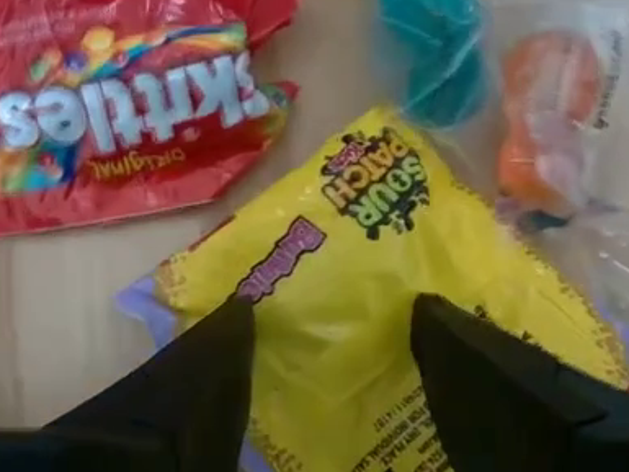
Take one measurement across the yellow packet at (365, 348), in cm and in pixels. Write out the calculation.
Actual size ≈ 6.8 cm
Endpoints: (245, 449), (512, 226)
Apparent size = sqrt((512 - 245)^2 + (449 - 226)^2) = 348 px
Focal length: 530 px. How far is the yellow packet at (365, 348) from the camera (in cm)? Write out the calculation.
Depth = focal length * actual size / apparent size = 530 * 6.8 / 348 = 10.4 cm
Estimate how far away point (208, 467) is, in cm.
7.7
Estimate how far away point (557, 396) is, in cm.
6.6
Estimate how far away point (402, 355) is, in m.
0.101
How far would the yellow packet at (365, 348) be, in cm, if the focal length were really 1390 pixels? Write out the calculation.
Depth = focal length * actual size / apparent size = 1390 * 6.8 / 348 = 27.2 cm
